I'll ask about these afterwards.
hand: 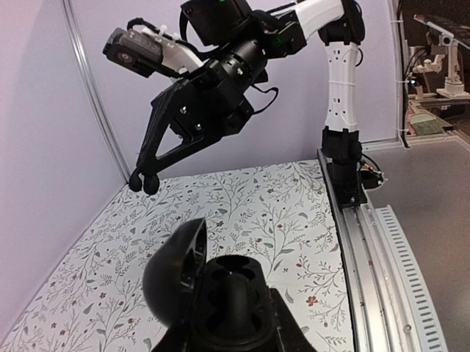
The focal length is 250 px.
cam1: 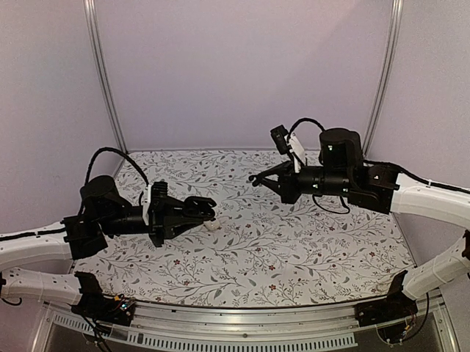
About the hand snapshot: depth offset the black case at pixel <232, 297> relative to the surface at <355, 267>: -12.0 in
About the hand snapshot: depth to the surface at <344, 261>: 15.6 in
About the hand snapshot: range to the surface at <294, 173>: 27.2 in
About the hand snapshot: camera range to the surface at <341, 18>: 15.3 in
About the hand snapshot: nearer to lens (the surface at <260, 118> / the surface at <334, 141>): the surface at <334, 141>
